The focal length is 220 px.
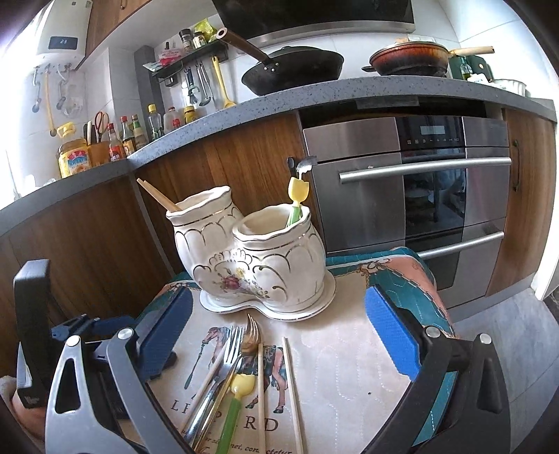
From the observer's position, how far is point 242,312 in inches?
10.64

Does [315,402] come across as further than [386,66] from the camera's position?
No

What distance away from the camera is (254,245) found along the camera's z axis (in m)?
0.192

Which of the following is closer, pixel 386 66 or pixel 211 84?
pixel 386 66

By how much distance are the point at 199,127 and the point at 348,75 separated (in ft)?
2.570

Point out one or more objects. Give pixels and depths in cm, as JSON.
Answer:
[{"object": "gold fork", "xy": [252, 334], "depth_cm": 22.1}, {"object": "printed cloth", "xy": [349, 367], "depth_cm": 15.9}, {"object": "double pot", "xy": [252, 258], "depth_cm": 20.0}, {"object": "yellow-topped green utensil", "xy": [297, 199], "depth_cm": 22.9}, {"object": "steel fork", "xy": [229, 353], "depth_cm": 20.9}]

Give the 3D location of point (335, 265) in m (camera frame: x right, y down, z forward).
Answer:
(0.088, 0.055, 0.308)

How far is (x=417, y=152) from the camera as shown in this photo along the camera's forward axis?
37.3 centimetres

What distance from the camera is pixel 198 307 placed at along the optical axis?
0.298 metres

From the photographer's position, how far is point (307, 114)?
1.354ft

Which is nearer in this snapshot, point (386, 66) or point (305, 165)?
point (305, 165)

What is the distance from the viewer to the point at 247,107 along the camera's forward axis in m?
0.373

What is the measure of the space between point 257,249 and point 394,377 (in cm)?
17.3

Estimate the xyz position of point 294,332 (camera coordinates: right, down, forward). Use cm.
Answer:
(2.0, 11.5, 21.8)

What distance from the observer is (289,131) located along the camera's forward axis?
1.341ft

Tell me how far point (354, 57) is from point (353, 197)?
2.640 feet

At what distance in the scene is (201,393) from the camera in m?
0.159

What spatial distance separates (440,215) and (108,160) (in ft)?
4.106
